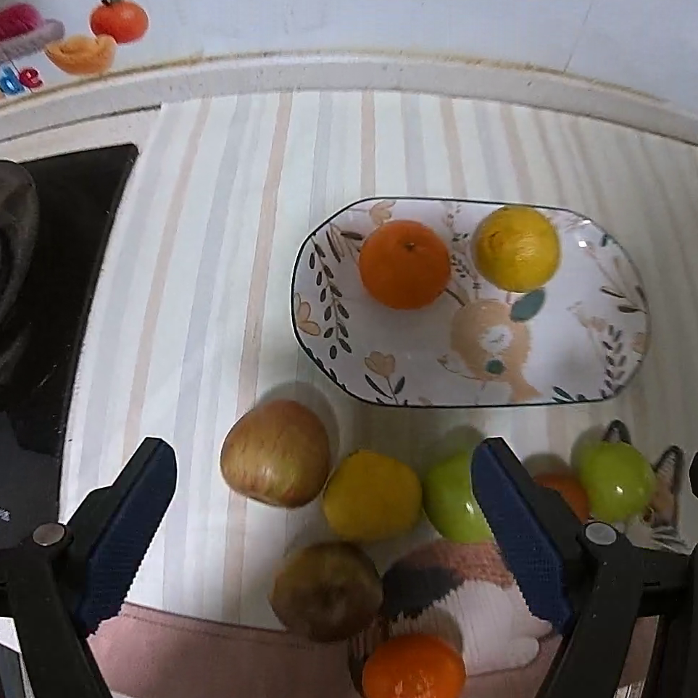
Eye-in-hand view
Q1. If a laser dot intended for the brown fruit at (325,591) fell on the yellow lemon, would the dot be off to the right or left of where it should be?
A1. right

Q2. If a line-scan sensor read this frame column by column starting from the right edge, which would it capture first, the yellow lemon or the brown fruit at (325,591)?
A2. the yellow lemon

